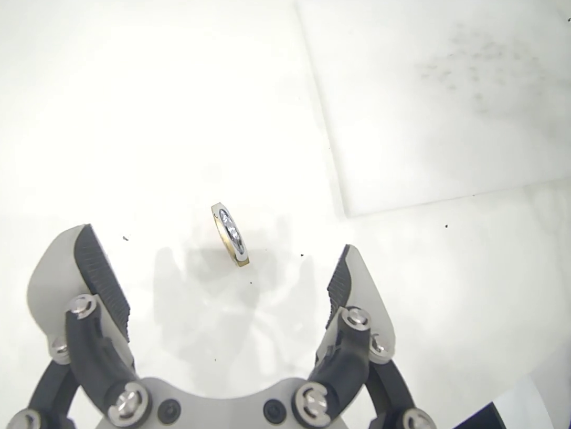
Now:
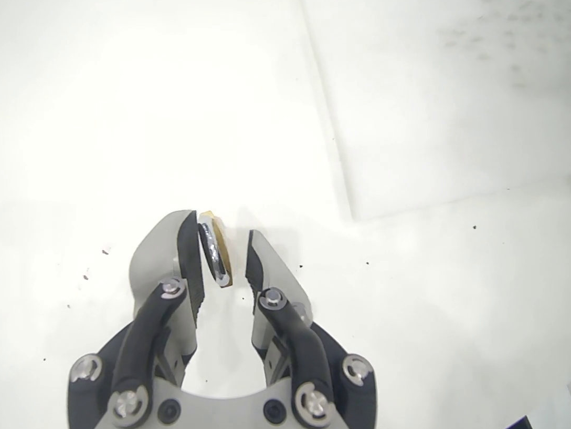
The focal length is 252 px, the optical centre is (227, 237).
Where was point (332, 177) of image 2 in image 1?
[329, 180]
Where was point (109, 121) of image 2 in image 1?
[135, 121]
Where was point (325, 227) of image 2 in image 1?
[322, 222]
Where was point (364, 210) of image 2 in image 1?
[355, 208]
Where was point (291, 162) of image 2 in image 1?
[294, 165]
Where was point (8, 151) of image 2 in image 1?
[35, 142]
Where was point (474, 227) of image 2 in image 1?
[446, 226]
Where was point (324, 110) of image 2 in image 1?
[322, 124]
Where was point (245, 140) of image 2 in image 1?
[256, 144]
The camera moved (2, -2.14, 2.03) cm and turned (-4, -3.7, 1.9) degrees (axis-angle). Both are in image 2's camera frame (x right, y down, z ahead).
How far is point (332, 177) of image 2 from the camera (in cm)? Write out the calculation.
In image 1: (329, 180)
Lens distortion: small
Without the rotation = (329, 180) rotated by (4, 3.7, -1.9) degrees = (348, 155)
Shift in y = 155 - 177 = -22 px
Pixels from centre = 155 - 237 = -82 px
Depth = (focal length * move down - pixels from centre * move ahead) / shift = (252 * (-2.14) - (-82) * 2.03) / (-22) = (-539.28 - (-166.46)) / (-22) = -372.82 / (-22) = 16.9 cm
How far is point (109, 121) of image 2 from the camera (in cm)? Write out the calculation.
In image 1: (135, 121)
Lens distortion: small
Without the rotation = (135, 121) rotated by (4, 3.7, -1.9) degrees = (146, 105)
Shift in x = 146 - 109 = 37 px
Pixels from centre = 146 - 227 = -81 px
Depth = (focal length * move right - pixels from centre * move ahead) / shift = (252 * 2 - (-81) * 2.03) / 37 = (504 - (-164.43)) / 37 = 668.43 / 37 = 18.1 cm
